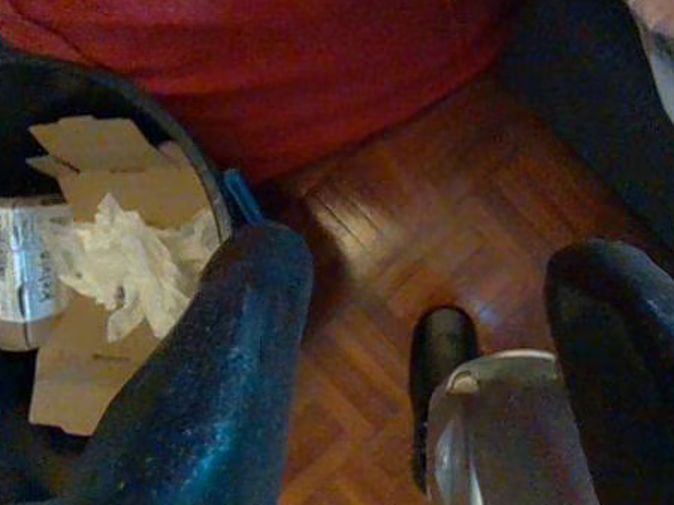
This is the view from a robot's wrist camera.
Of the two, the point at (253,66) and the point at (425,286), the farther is the point at (425,286).
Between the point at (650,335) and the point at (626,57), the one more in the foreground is the point at (650,335).
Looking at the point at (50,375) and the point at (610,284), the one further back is the point at (50,375).
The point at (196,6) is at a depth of 33.1 centimetres.
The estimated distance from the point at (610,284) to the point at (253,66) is 36.6 centimetres.
